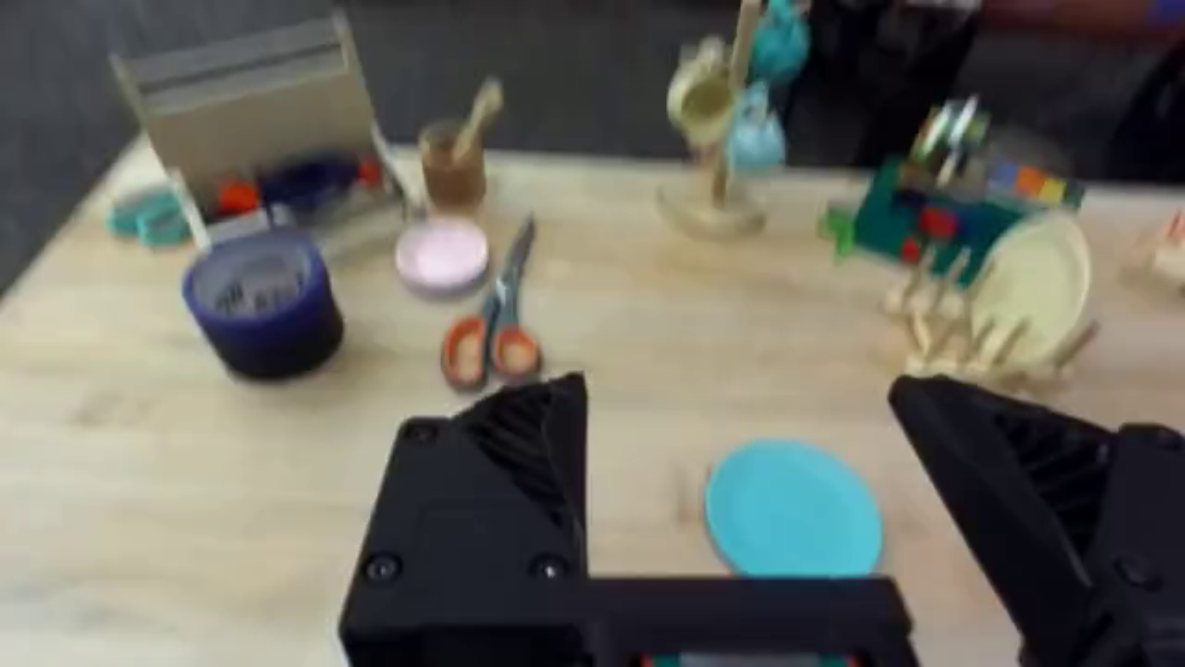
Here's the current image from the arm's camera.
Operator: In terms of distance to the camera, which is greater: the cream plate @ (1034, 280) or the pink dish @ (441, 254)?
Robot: The pink dish, I'd say.
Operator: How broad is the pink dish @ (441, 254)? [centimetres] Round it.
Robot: About 8 centimetres.
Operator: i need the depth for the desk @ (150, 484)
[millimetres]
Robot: The depth is 457 millimetres.
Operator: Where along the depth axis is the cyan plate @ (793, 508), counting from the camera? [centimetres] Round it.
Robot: Approximately 45 centimetres.
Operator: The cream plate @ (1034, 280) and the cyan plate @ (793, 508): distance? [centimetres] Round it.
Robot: Looks like 25 centimetres.
